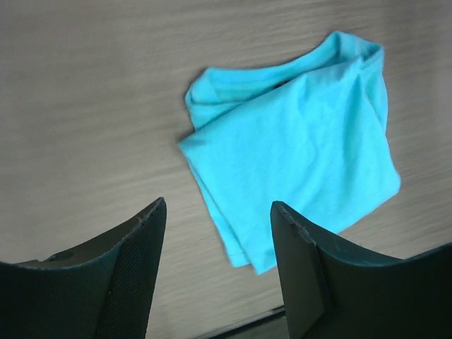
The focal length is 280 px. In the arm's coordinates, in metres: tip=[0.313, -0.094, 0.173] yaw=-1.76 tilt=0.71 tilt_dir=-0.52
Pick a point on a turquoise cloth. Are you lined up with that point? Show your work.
Turquoise cloth: at (291, 132)
Where the gripper would land if lowered straight down: (181, 157)
Offset right in the picture ≈ 0.117 m
Offset up in the picture ≈ 0.026 m
Picture right, in the arm's axes = (cos(yaw), sin(yaw)) = (cos(-1.76), sin(-1.76)) = (-0.188, -0.982)
Picture up, in the arm's axes = (-sin(yaw), cos(yaw)) = (0.982, -0.188)
Move = offset right · picture right + offset up · picture up = 0.117 · (-0.188, -0.982) + 0.026 · (0.982, -0.188) = (0.004, -0.120) m
New position = tip + move = (0.313, -0.094) + (0.004, -0.120) = (0.317, -0.214) m
Distance to move = √(0.004² + (-0.120)²) = 0.120 m
Lined up (within 0.02 m)? 0.120 ≥ 0.02, so no
